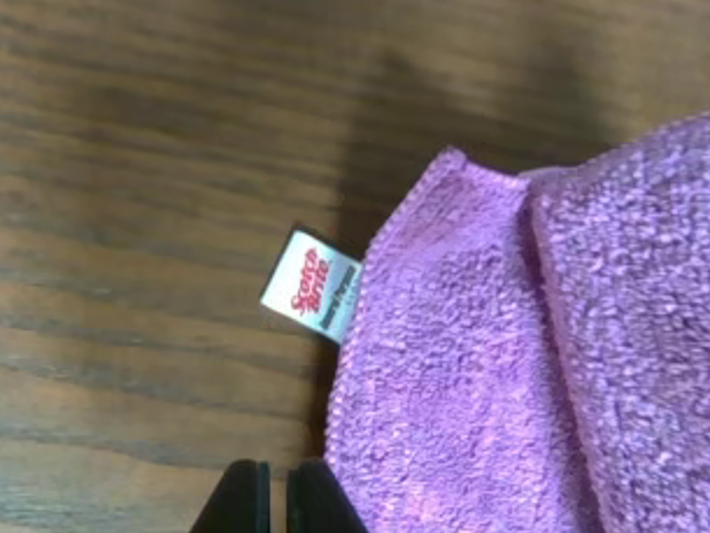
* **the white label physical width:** 2.3 cm
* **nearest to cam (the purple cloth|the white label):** The purple cloth
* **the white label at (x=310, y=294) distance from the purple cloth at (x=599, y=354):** 7.0 cm
